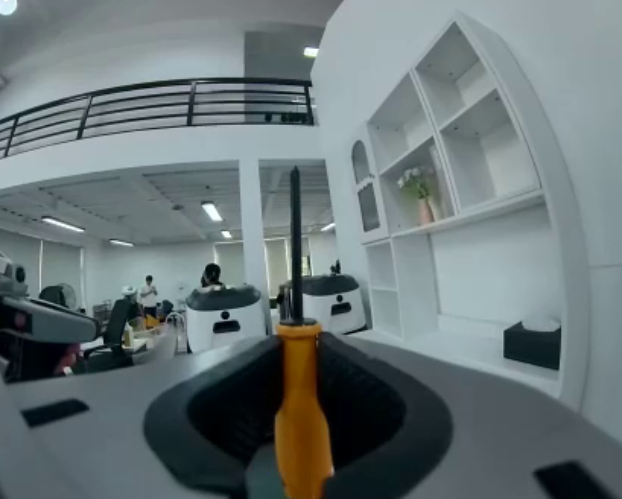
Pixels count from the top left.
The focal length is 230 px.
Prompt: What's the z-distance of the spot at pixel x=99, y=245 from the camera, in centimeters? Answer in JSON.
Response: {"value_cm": 488.5}

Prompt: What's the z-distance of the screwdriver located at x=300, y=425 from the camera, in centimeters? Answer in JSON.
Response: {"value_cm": 10.4}

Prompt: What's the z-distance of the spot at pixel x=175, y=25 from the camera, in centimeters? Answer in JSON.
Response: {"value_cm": 218.8}

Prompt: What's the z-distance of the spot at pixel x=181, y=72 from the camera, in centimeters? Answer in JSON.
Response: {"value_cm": 241.5}

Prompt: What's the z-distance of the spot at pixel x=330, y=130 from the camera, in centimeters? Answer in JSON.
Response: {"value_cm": 213.7}

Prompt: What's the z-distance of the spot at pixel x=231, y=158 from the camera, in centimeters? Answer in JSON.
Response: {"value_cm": 215.5}

